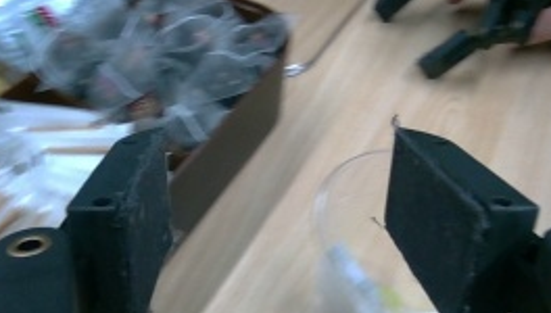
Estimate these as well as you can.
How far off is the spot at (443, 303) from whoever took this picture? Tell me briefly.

I'd estimate 90 mm.

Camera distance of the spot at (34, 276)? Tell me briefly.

Somewhere near 64 mm.

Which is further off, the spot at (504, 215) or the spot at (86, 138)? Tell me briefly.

That would be the spot at (86, 138).

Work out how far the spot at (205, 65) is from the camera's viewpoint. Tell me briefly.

Maybe 263 mm.

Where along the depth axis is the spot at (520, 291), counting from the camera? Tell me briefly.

About 78 mm.

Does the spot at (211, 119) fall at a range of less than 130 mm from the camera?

No

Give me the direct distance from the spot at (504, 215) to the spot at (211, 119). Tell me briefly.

Somewhere around 180 mm.

